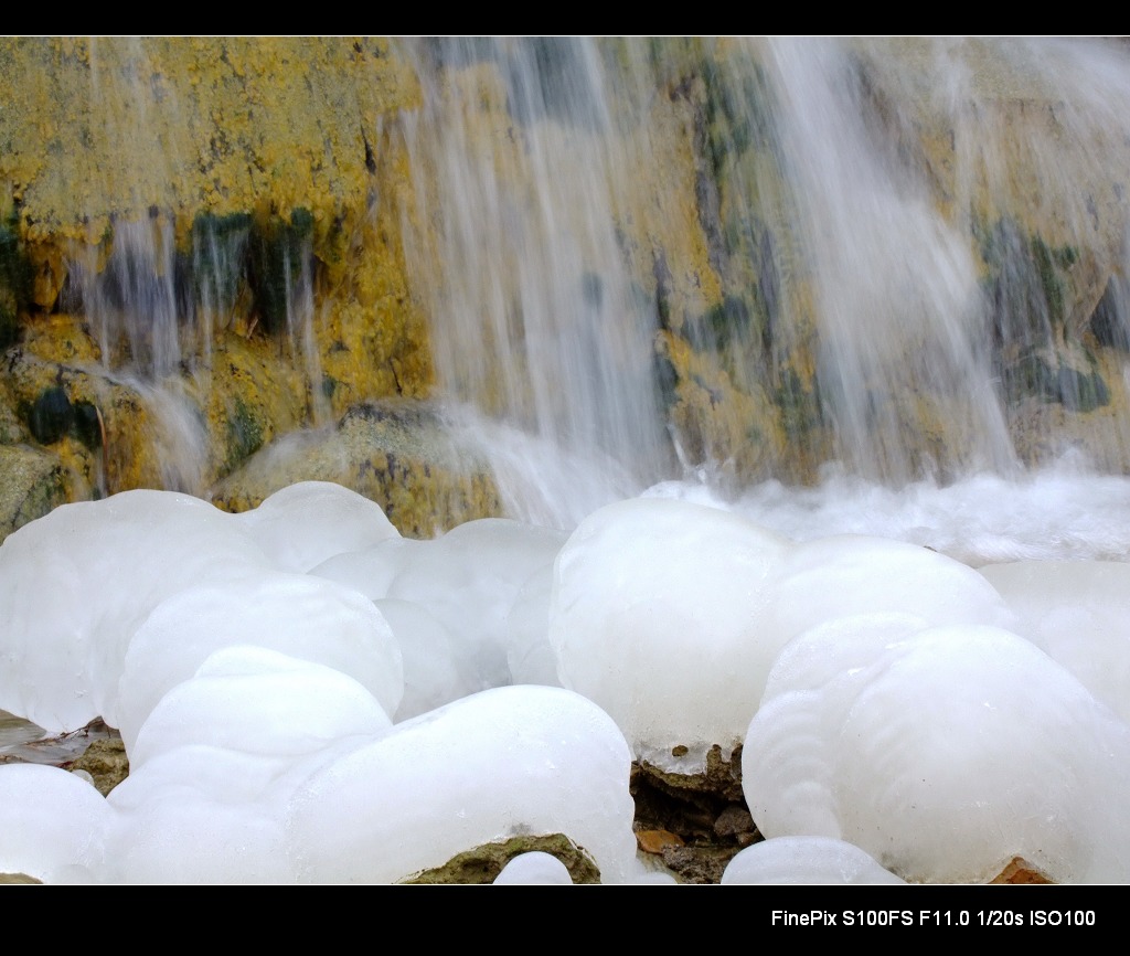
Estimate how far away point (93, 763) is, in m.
2.463
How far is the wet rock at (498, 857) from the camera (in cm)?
167.2
